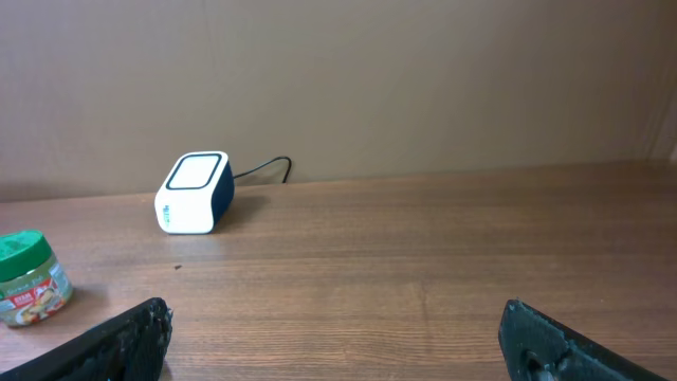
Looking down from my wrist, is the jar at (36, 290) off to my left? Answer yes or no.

yes

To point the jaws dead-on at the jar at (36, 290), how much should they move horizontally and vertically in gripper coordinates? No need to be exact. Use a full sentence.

To line the gripper up with the jar at (36, 290) in its own frame, it should move 315 mm to the left and 173 mm down.

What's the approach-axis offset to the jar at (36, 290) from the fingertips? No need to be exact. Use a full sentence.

The approach-axis offset between the TCP and the jar at (36, 290) is 206 mm.

